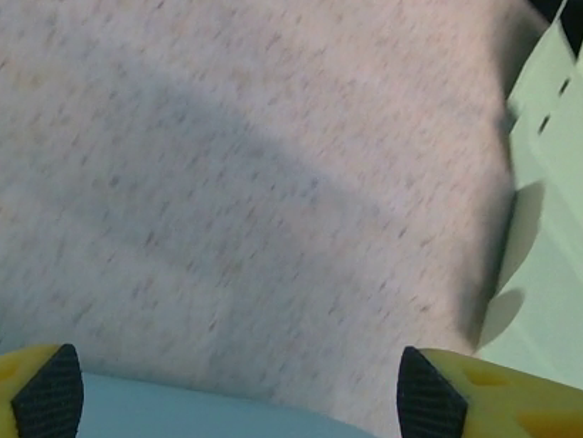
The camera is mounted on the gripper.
Which is closer: the surface at 39,400, the surface at 384,407? Use a full sentence.
=> Of the surface at 39,400 and the surface at 384,407, the lower depth value goes to the surface at 39,400.
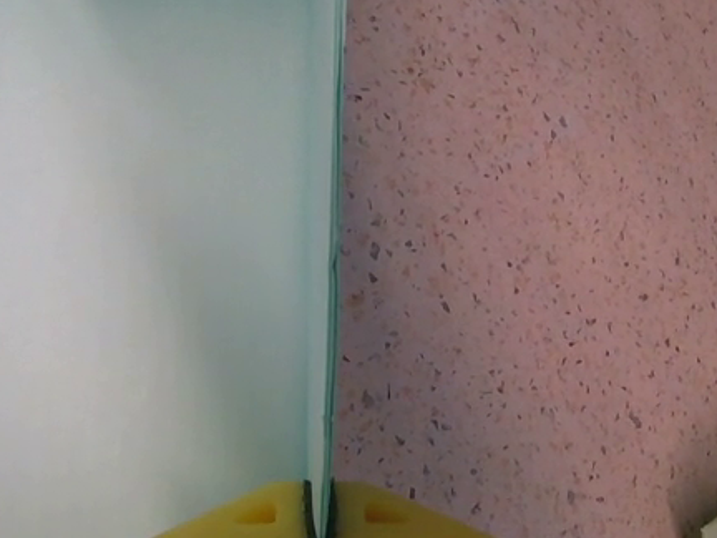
Which is closer: the surface at 120,50, the surface at 352,472? Use a full sentence.
=> Of the surface at 120,50 and the surface at 352,472, the lower depth value goes to the surface at 120,50.
